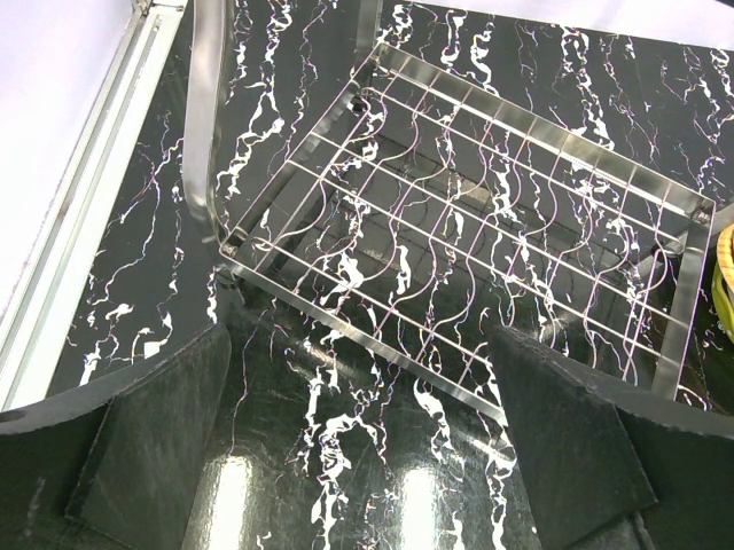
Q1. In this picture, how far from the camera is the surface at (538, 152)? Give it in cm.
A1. Approximately 51.9 centimetres.

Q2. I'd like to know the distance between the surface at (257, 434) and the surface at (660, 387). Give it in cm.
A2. Approximately 36.8 centimetres.

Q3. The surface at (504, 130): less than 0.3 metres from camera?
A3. No.

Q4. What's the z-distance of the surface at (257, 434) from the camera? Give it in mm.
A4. Approximately 368 millimetres.

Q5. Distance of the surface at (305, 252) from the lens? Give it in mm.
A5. Approximately 437 millimetres.

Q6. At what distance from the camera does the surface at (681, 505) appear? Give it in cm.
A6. Approximately 6.3 centimetres.

